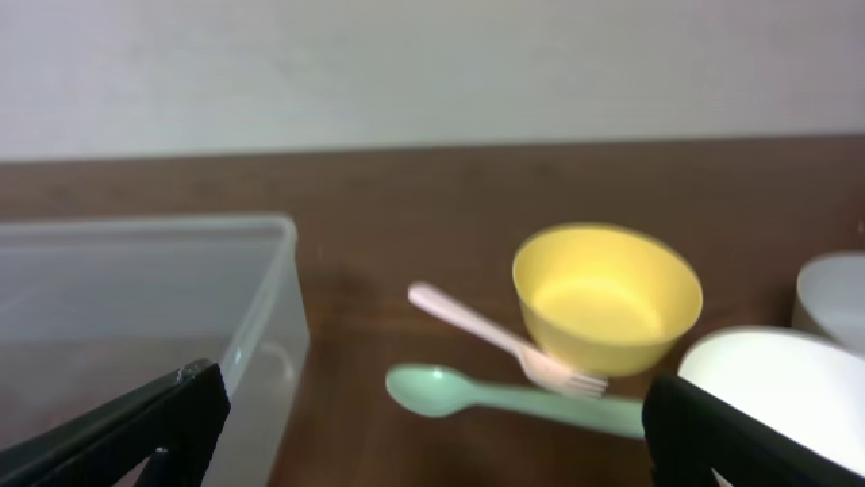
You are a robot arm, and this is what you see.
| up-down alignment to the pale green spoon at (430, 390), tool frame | Down by 0.126 m. |
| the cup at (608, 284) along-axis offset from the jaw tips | 0.228 m. |
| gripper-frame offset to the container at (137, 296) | Left by 0.209 m / down by 0.093 m / forward by 0.192 m. |
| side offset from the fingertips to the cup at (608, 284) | Right by 0.140 m. |
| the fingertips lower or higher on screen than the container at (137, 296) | Lower. |
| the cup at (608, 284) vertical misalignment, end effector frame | Down by 0.102 m. |
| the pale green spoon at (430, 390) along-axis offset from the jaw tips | 0.138 m. |
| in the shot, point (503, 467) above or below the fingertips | Below. |
